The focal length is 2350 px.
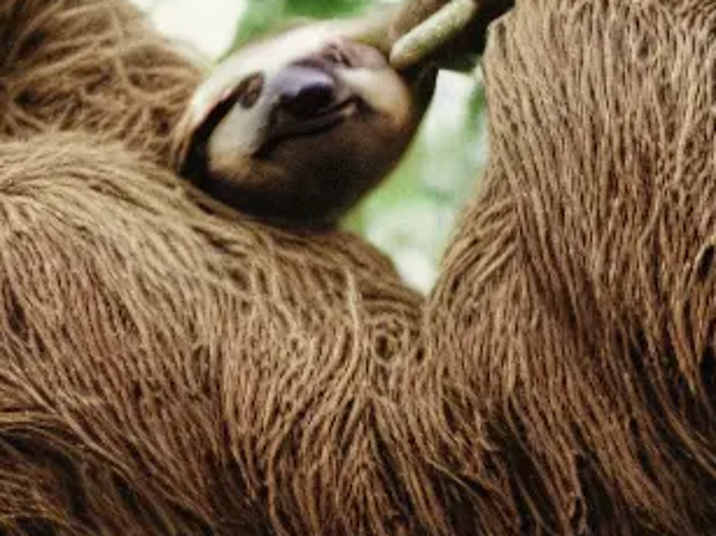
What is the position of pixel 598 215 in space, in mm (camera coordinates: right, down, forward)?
(378, -82, 3686)

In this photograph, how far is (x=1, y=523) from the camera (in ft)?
12.4

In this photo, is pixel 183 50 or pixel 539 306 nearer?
pixel 539 306

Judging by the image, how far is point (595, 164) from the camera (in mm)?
3708

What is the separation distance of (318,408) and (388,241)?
3.54 metres

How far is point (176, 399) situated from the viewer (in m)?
3.82

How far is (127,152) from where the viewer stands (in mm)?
4433

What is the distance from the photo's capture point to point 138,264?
397 centimetres

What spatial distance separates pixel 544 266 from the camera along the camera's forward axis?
374 cm

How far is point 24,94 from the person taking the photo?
487 centimetres

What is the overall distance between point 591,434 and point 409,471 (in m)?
0.30

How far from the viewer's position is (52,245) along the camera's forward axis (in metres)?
3.97

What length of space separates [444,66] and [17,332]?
93 centimetres

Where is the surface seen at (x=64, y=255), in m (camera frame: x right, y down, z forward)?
(-0.48, -0.02, 3.95)

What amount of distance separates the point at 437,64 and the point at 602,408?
83 cm

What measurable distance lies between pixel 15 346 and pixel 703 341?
1.10 metres

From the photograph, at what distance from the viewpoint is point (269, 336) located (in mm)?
3904

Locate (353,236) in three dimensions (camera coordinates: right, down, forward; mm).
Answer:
(-7, -57, 4264)

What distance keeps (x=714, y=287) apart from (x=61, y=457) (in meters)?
1.07

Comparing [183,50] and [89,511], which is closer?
[89,511]
